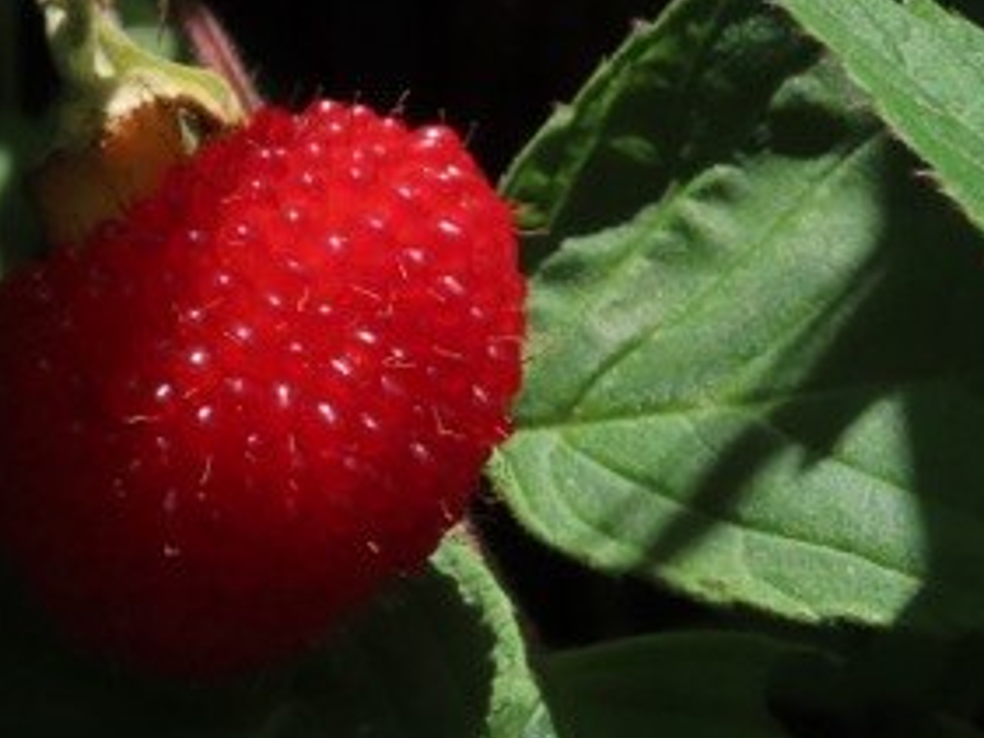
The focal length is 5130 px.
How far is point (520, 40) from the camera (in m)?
0.217
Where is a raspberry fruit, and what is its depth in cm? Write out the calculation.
Location: (253, 389)
Edges: (43, 592), (477, 173)
Span in the image = √((477 − 43)² + (592 − 173)²) = 603 px
Physical span ≈ 1.6 cm
Distance from the camera = focal length × physical span / span in the image = 5130 × 1.6 / 603 = 13.6 cm
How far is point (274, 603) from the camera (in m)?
0.140
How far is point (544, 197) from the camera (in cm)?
15.2
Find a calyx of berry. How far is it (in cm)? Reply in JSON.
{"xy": [110, 92], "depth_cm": 14.5}
